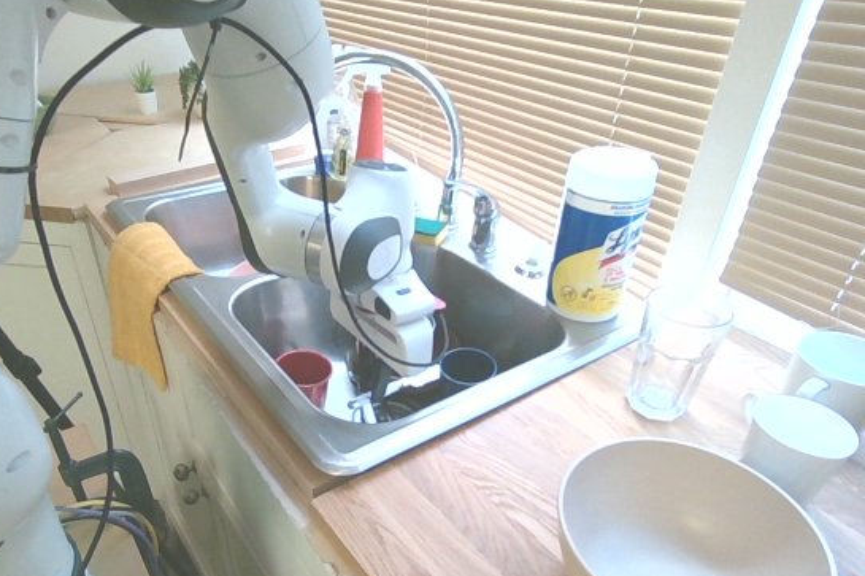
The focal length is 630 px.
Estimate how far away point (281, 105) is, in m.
0.50
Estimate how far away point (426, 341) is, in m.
0.78
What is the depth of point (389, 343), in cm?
80.7
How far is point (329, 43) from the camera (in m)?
0.50
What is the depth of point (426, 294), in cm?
78.0
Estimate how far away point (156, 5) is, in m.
0.33
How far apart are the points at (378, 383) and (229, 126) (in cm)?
43.7
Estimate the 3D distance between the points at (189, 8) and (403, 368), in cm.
51.8
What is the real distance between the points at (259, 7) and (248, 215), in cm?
27.3
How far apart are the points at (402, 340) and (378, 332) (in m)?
0.07
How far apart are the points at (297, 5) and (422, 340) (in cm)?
41.8
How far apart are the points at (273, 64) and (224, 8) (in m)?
0.11
